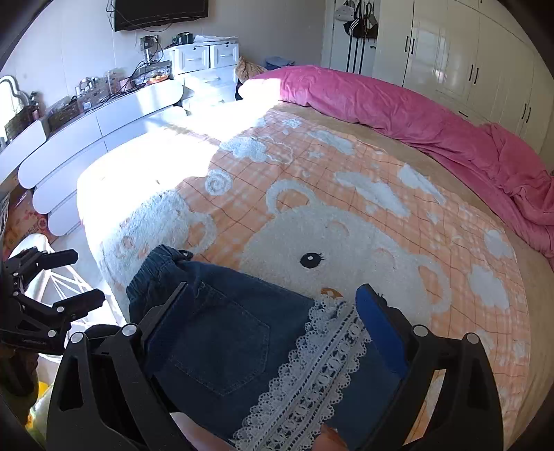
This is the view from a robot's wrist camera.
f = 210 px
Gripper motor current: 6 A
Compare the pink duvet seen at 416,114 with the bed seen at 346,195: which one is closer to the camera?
bed
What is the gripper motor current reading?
6 A
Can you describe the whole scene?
A black gripper reaches over a bed covered with a peach and white patterned blanket, where a dark garment with lace trim is lying. Bright pink bedding is bunched along the far edge of the bed. White drawers and tall white cabinets stand in the background.
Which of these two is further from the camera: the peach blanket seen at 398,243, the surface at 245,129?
surface at 245,129
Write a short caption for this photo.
Dark garment with lace trim on a bed
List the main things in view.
Bed, patterned blanket, pink bedding, dark garment with lace, white drawers, white cabinets, black gripper
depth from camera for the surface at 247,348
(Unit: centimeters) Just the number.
20.2
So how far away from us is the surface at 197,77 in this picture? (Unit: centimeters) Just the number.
114.8
